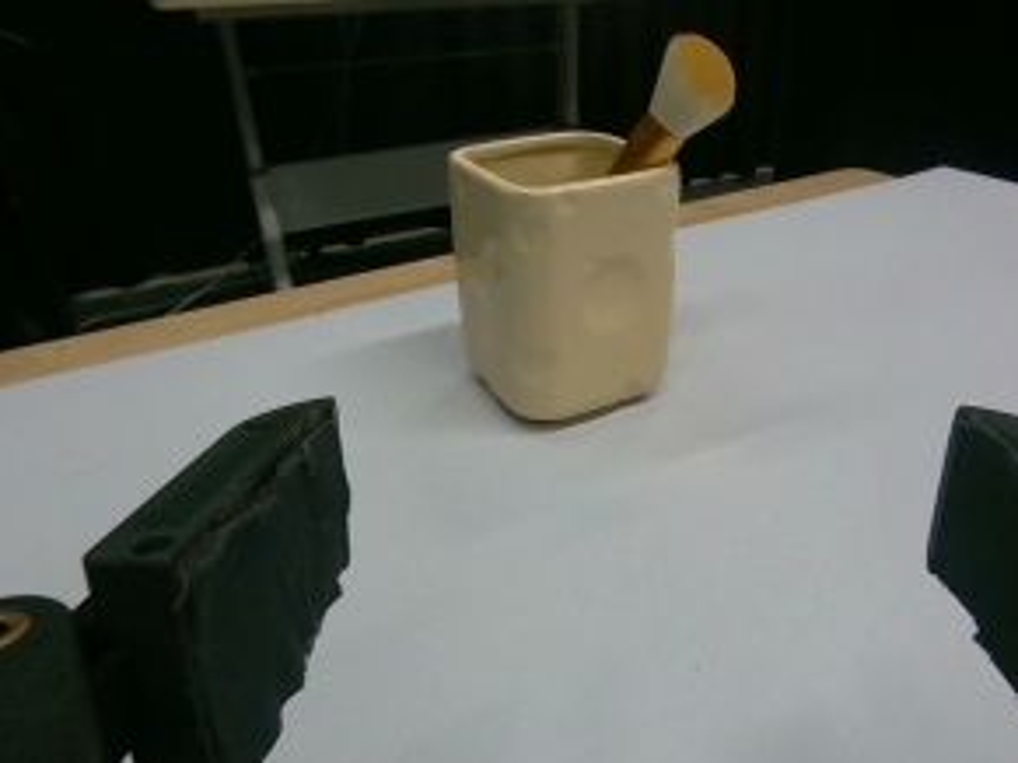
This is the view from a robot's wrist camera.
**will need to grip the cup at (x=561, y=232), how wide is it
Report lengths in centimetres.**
9.6 centimeters

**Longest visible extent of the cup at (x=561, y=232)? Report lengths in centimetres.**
13.8 centimeters

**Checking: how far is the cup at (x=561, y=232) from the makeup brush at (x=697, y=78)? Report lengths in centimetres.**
7.8 centimeters

